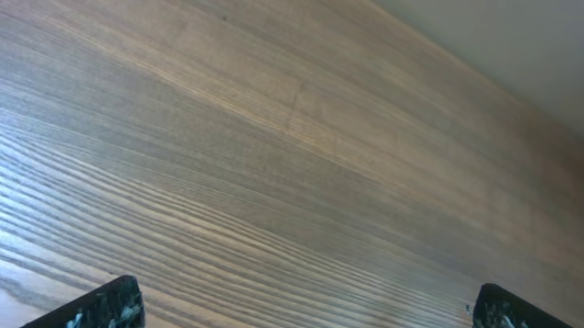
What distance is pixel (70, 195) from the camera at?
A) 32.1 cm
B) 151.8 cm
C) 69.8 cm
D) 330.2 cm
A

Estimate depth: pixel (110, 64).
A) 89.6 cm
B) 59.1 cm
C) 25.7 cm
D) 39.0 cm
D

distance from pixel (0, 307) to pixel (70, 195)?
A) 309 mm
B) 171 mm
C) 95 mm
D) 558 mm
C

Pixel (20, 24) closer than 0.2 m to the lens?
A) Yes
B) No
B

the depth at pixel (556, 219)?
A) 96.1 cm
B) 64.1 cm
B

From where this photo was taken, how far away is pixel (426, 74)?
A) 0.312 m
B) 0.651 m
B

